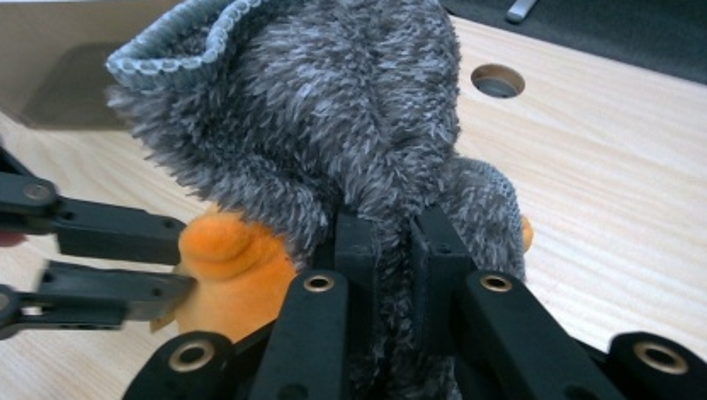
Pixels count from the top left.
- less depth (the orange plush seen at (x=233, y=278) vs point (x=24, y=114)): the orange plush seen at (x=233, y=278)
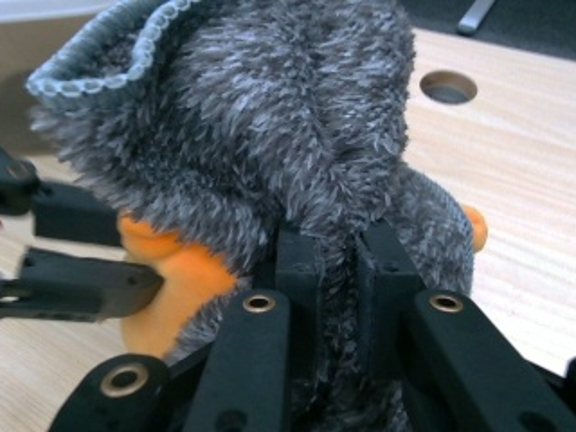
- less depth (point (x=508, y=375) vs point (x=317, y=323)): point (x=508, y=375)
